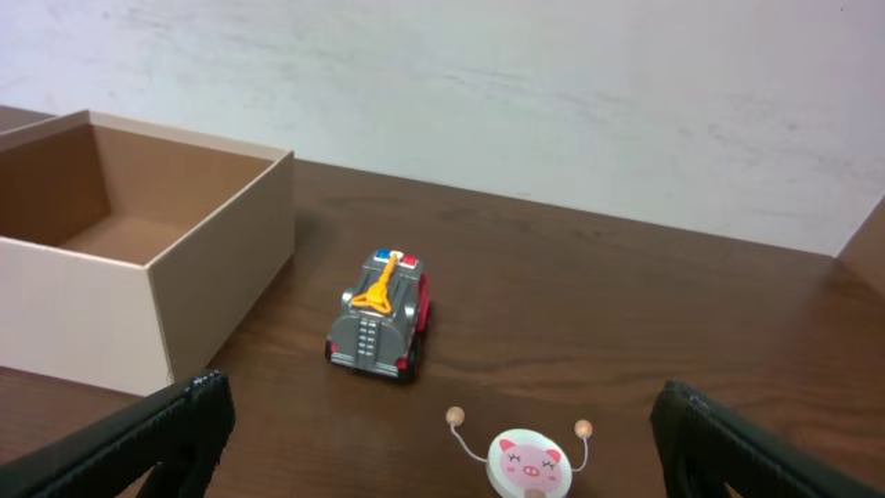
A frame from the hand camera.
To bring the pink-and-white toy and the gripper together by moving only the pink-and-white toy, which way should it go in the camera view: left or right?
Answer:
Left
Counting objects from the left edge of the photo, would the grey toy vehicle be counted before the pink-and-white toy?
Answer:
Yes
